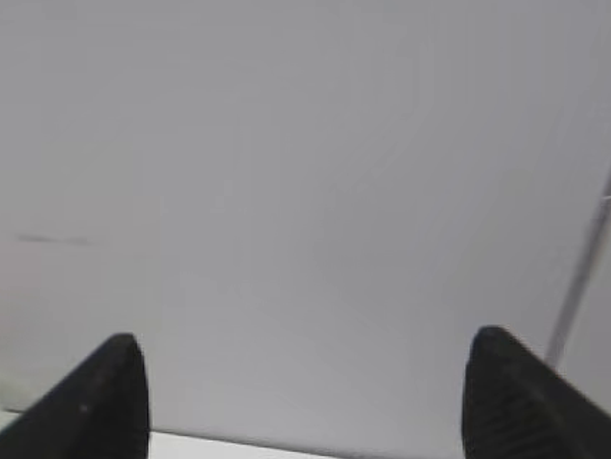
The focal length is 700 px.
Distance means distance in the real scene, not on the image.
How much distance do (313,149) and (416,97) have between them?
47 millimetres

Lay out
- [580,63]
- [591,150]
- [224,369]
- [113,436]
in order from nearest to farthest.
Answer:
[113,436]
[580,63]
[591,150]
[224,369]

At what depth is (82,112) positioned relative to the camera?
0.296m

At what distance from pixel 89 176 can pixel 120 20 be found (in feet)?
0.268

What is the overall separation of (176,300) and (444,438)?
6.62 inches

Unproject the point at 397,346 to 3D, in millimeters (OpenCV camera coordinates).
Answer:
(46, 59, 349)

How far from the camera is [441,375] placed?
357 millimetres

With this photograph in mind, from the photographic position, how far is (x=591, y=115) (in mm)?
249

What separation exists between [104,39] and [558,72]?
0.167 metres

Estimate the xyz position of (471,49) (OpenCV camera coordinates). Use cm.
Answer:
(5.8, -6.2, 24.3)

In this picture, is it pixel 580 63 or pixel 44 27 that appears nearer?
pixel 580 63

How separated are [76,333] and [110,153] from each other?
141 mm

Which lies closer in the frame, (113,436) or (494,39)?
(113,436)

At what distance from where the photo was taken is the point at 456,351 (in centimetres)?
34.2

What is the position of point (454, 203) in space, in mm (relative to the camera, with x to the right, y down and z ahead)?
(61, -11, 285)

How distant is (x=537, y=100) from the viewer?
0.821 feet

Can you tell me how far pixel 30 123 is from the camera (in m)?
0.307

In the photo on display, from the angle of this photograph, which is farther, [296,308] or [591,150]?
[296,308]

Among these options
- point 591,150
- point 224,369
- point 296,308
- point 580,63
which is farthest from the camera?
point 224,369

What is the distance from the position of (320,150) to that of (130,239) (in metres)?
0.114

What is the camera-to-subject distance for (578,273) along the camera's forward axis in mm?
300

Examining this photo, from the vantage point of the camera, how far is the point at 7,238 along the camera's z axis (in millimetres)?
360

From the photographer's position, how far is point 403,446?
15.95 inches
